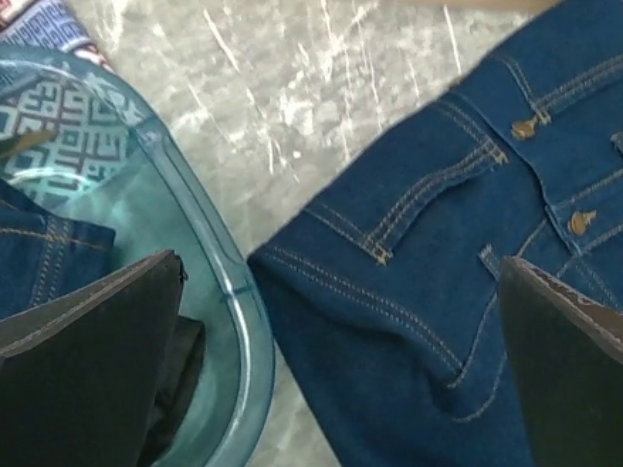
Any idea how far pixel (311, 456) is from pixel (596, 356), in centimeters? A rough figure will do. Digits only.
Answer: 28
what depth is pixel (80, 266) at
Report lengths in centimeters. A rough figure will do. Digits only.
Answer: 31
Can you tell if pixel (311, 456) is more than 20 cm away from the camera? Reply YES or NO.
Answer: YES
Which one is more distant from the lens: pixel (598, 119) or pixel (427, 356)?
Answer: pixel (598, 119)
